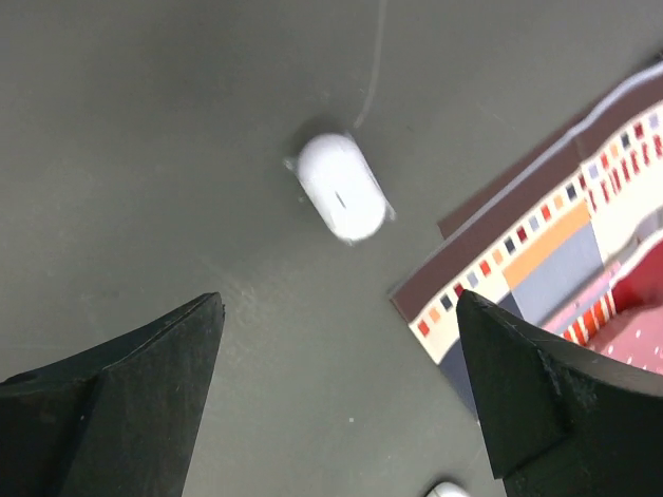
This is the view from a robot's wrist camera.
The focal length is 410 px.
<question>Find the distance between the spot at pixel <422, 31> and the spot at pixel <22, 176>. I need it in cm. Number only.</question>
<answer>23.6</answer>
<question>Need depth of the spot at pixel <218, 428> from the camera. I need it in cm. Number only.</question>
<answer>28.1</answer>
<question>Which is closer to where the photo was taken from, the spot at pixel <168, 67> or the spot at pixel <415, 344>?</question>
<answer>spot at pixel <168, 67></answer>
